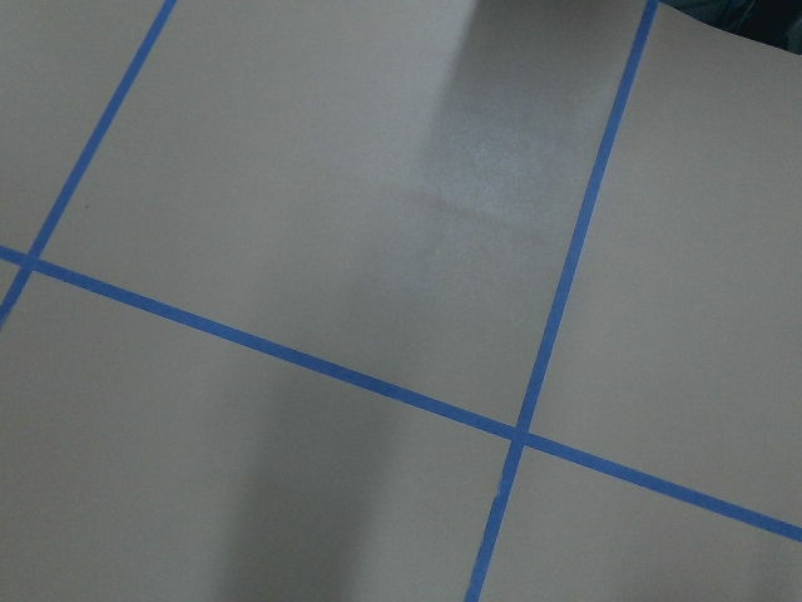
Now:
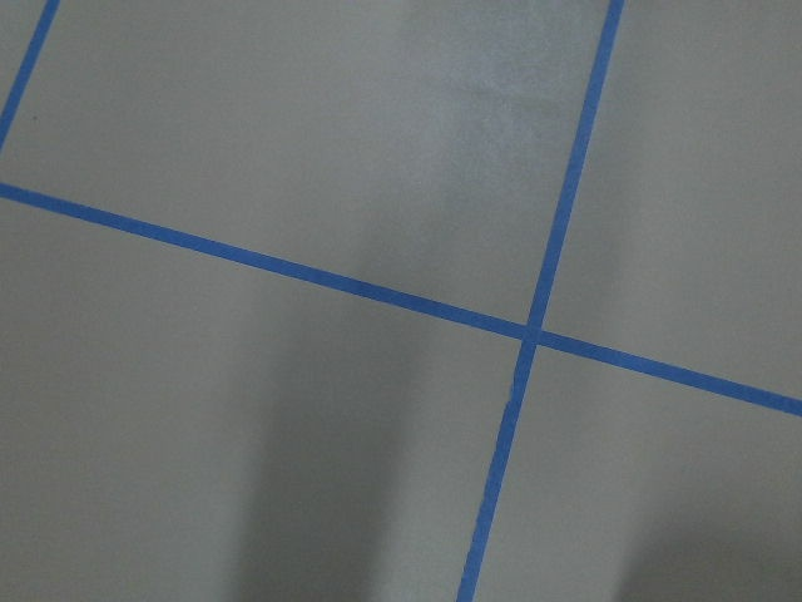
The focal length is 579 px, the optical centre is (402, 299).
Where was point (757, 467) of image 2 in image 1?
[711, 569]
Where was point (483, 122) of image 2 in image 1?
[486, 244]
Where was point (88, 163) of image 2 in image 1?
[132, 252]
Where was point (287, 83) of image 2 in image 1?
[318, 196]
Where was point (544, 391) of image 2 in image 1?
[528, 489]
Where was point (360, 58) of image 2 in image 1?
[383, 180]
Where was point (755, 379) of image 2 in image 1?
[711, 489]
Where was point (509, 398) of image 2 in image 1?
[497, 493]
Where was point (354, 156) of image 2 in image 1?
[372, 264]
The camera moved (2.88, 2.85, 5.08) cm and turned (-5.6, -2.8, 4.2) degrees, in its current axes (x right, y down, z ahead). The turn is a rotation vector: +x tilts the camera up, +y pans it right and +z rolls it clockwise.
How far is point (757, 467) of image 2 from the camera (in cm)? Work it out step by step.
In image 1: (711, 569)
Lens distortion: small
Corrected for the turn = (711, 569) rotated by (5.6, 2.8, -4.2) degrees = (753, 486)
Disparity in y = 486 - 467 = 19 px
Pixels from centre = 486 - 299 = 187 px
Depth = (focal length * move down - pixels from centre * move ahead) / disparity = (579 * 2.85 - 187 * 5.08) / 19 = (1650.15 - 949.96) / 19 = 700.19 / 19 = 36.9 cm
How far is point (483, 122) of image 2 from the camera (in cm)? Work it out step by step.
In image 1: (486, 244)
Lens distortion: small
Corrected for the turn = (486, 244) rotated by (5.6, 2.8, -4.2) degrees = (510, 178)
Disparity in y = 178 - 122 = 56 px
Pixels from centre = 178 - 299 = -121 px
Depth = (focal length * move down - pixels from centre * move ahead) / disparity = (579 * 2.85 - (-121) * 5.08) / 56 = (1650.15 - (-614.68)) / 56 = 2264.83 / 56 = 40.4 cm
